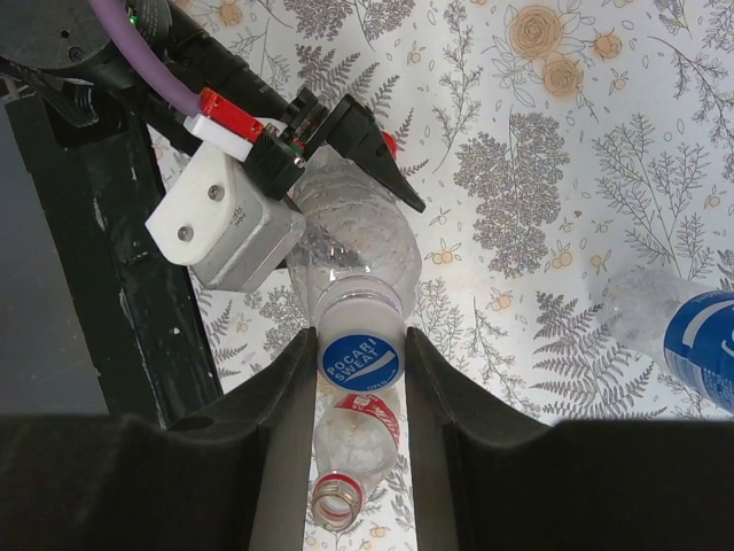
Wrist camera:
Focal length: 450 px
need to line the fingers up with the small bottle at pixel (x=677, y=320), which way, left or right?
(A) right (B) left
A
If the hand keeps moving straight where it points, how far until the fingertips are level with the small bottle at pixel (x=677, y=320)?
(A) 7.5 inches (B) 2.8 inches (C) 4.6 inches
B
